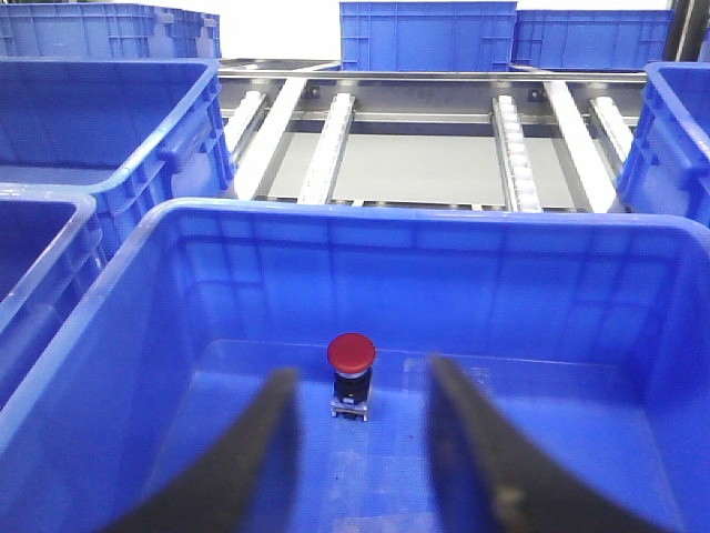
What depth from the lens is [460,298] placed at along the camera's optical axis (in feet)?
1.54

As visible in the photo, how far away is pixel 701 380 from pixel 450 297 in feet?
0.61

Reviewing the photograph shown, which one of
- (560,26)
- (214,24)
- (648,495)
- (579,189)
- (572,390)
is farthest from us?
(214,24)

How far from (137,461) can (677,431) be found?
404 mm

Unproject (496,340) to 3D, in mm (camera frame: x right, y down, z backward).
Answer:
(132, 79, -498)

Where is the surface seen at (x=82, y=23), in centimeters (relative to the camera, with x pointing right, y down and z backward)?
(-68.7, -58.6, -140.8)

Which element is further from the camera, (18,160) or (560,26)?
(560,26)

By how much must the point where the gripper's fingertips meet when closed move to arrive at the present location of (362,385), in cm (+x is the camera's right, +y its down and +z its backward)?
(0.6, 7.5, -32.8)

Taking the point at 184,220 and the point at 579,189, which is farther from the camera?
the point at 579,189

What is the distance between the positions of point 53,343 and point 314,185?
503 mm

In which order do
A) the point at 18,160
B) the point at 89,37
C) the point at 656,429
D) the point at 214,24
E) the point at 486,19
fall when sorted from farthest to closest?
the point at 214,24 > the point at 89,37 > the point at 486,19 > the point at 18,160 > the point at 656,429

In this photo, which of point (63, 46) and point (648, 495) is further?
point (63, 46)

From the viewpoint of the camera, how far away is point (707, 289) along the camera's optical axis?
1.249 ft

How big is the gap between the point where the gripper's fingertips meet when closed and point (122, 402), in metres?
0.33

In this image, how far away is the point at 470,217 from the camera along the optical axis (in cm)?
42.2

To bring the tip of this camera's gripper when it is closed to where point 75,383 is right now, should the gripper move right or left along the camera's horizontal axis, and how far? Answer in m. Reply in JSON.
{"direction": "left", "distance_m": 0.170}

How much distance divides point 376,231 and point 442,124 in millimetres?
672

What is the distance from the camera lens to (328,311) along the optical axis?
49.9 centimetres

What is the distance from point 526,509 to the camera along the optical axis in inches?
2.69

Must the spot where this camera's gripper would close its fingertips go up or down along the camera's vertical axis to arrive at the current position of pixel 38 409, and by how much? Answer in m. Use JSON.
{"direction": "down", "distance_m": 0.053}

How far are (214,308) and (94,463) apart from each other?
181 millimetres

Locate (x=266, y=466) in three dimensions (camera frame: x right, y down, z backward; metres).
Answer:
(-0.015, 0.038, -0.099)

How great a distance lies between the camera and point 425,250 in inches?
17.44

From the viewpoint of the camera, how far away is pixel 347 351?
43.2 cm

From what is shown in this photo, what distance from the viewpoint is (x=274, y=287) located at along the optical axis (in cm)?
48.8

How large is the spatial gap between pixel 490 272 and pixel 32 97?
0.68 metres

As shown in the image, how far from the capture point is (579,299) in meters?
0.46
